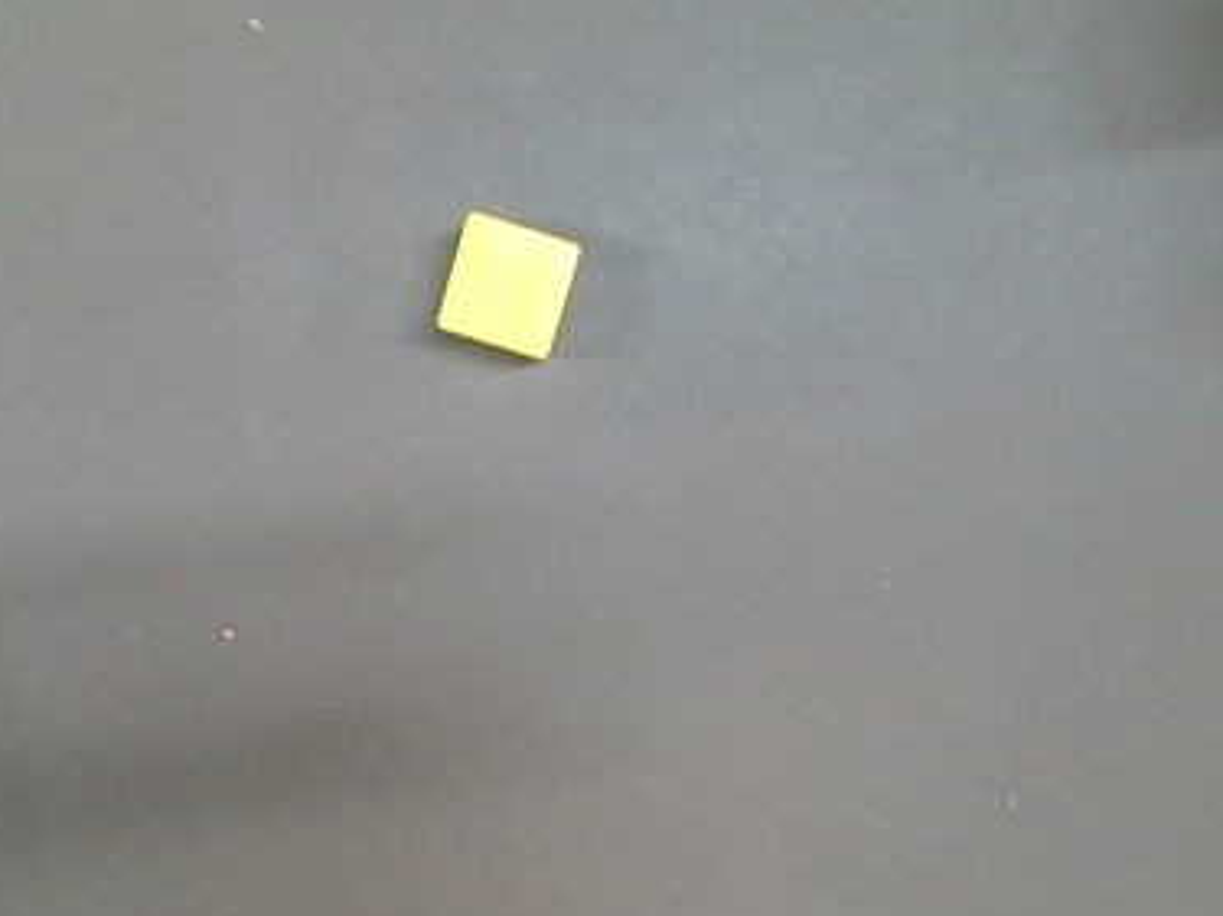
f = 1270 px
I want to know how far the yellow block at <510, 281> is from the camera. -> 53.0 cm
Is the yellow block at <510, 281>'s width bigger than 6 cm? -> No
